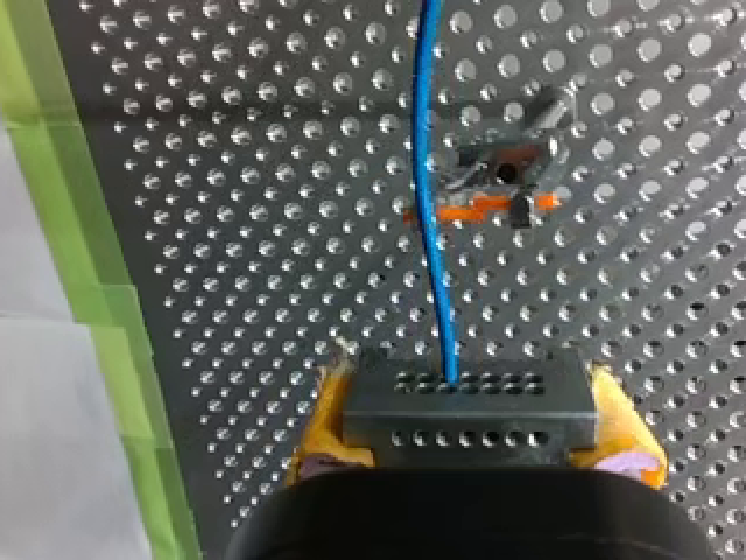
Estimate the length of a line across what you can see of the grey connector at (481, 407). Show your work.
Physical size ≈ 4.0 cm
Edges: (343, 407), (593, 407)
Size in the image = 593 - 343 = 250 px
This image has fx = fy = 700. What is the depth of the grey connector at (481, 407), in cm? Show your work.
Distance = focal length · physical size / size in the image = 700 · 4.0 / 250 = 11.2 cm
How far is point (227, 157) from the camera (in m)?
0.367
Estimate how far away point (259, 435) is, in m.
0.434
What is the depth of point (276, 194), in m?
0.370
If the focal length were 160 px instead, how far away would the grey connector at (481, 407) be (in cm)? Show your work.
Distance = focal length · physical size / size in the image = 160 · 4.0 / 250 = 2.6 cm
